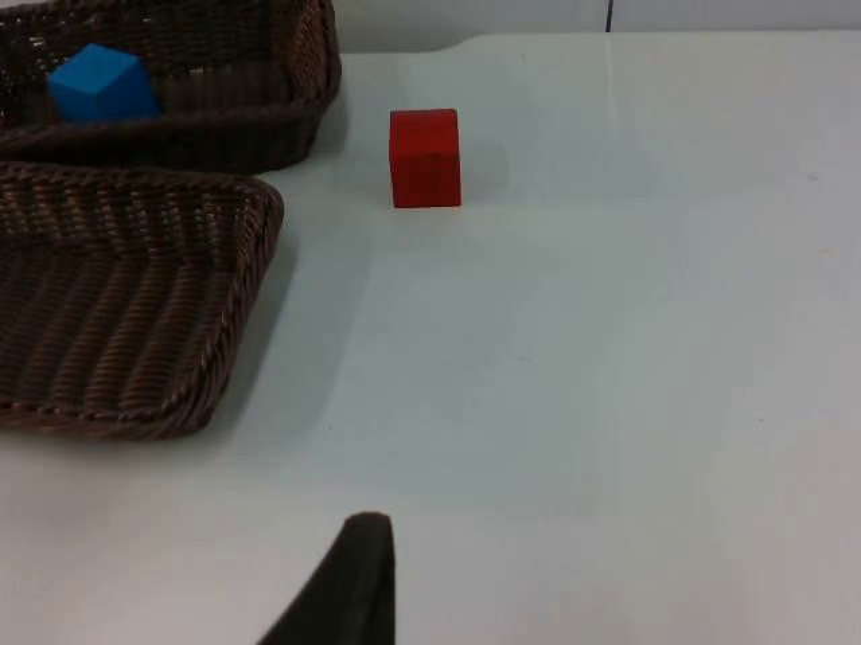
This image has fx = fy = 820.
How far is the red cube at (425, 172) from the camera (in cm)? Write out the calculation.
True size ≈ 6.8 cm
Edge pixels: (425, 109), (425, 207)
Size in the image = 207 - 109 = 98 px
Distance = focal length * true size / size in the image = 820 * 6.8 / 98 = 56.9 cm
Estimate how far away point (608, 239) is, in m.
0.56
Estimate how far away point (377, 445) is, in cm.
46.4
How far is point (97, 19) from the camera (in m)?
0.67
